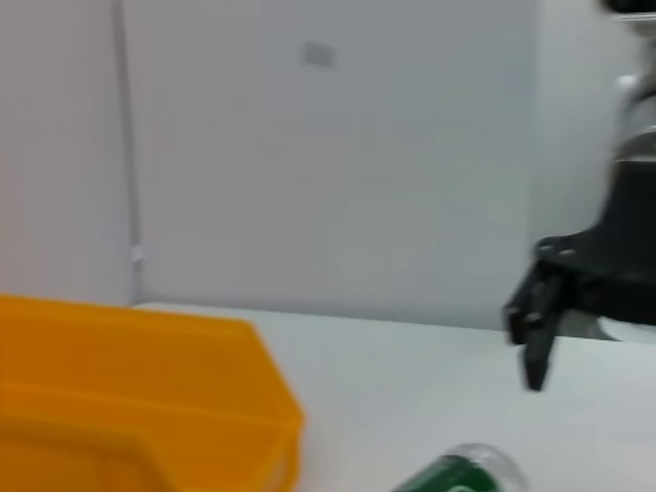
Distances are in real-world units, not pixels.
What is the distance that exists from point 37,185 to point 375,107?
0.312 metres

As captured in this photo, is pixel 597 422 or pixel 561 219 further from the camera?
pixel 561 219

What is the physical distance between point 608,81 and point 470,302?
179.9 centimetres

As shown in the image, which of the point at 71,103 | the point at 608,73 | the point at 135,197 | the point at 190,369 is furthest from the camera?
the point at 608,73

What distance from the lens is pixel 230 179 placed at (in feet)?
2.752

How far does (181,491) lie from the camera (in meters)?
0.397

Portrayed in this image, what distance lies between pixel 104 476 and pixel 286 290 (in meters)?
0.468

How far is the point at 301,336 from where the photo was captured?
803 millimetres

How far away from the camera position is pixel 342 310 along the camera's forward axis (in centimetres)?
85.9

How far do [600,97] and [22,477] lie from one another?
7.511 feet

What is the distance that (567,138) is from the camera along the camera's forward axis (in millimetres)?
2489

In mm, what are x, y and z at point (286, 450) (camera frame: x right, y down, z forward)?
(-24, 120, 495)

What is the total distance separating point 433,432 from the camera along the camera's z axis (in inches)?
24.72

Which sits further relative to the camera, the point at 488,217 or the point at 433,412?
the point at 488,217

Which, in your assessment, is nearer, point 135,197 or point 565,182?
point 135,197

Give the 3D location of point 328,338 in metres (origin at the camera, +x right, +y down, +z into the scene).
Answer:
(0.001, 0.088, 0.798)

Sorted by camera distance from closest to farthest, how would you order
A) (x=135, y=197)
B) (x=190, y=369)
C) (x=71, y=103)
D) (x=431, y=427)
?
1. (x=190, y=369)
2. (x=431, y=427)
3. (x=71, y=103)
4. (x=135, y=197)

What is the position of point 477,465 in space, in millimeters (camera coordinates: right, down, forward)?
(83, 122, 468)

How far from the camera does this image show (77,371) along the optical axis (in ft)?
1.791

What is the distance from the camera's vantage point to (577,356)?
29.80 inches

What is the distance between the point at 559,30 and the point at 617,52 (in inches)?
6.85

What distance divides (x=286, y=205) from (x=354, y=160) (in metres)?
0.085

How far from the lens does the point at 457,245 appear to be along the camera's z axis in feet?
2.674
